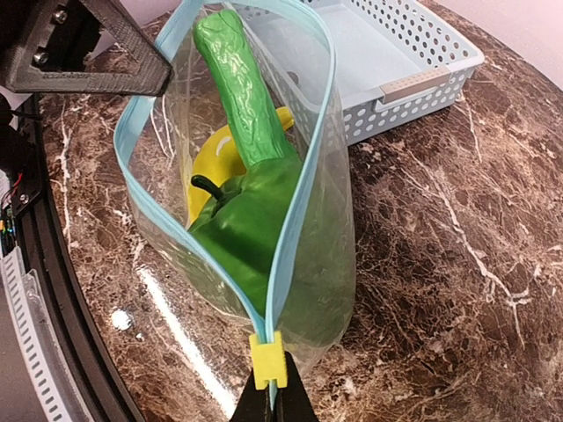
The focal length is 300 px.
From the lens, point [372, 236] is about 25.7 cm away.
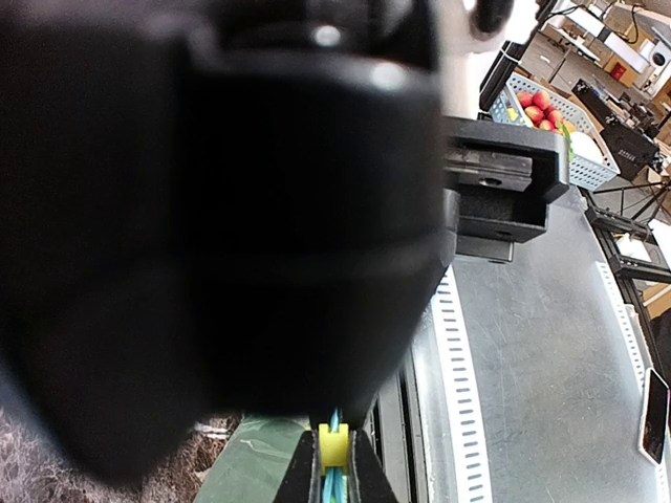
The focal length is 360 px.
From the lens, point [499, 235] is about 10.4 cm away.
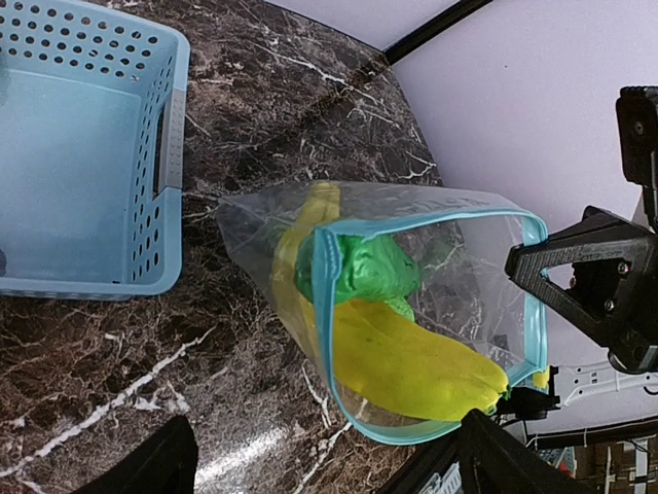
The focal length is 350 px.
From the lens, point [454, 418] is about 13.3 cm away.
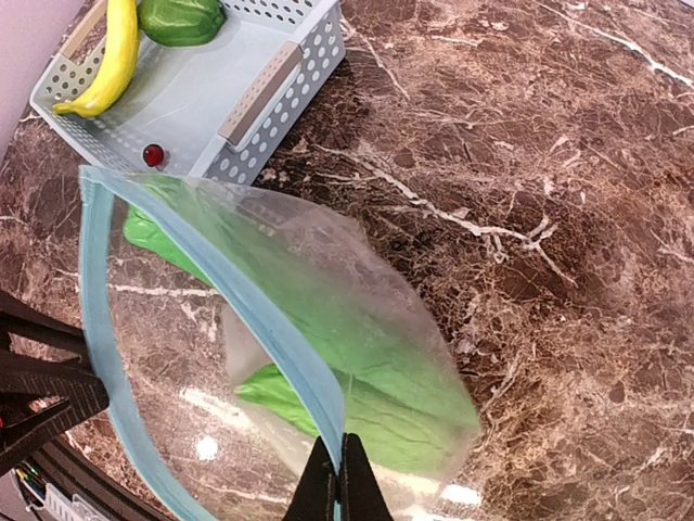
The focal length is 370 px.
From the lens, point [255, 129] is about 24.7 cm away.
